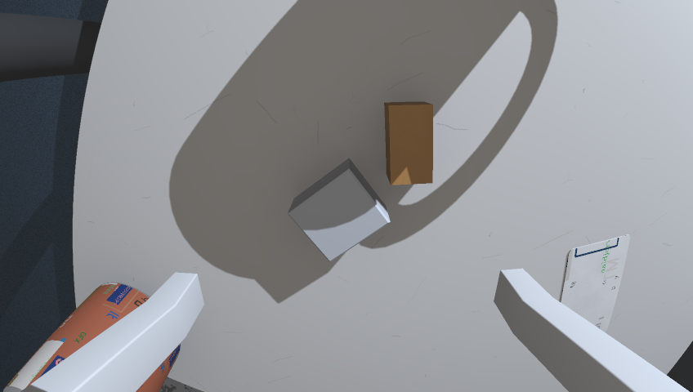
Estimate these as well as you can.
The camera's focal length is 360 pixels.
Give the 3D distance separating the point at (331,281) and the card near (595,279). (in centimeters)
Approximately 17.6 cm.
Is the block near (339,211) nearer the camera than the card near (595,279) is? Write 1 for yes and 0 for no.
1
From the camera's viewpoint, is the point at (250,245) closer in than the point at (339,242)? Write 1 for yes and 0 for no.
0
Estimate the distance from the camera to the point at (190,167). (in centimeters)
Approximately 17.1 cm.
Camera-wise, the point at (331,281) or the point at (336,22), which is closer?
The point at (336,22).
